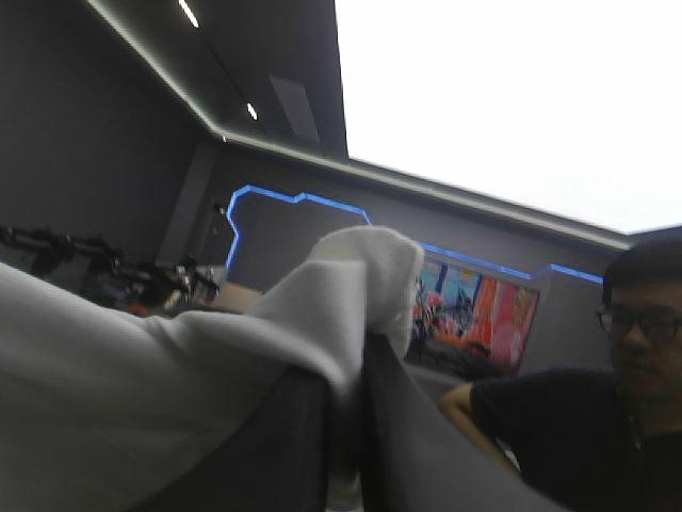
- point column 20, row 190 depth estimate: 3.0 metres
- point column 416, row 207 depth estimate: 4.4 metres
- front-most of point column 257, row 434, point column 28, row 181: Point column 257, row 434
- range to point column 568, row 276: 4.2 metres
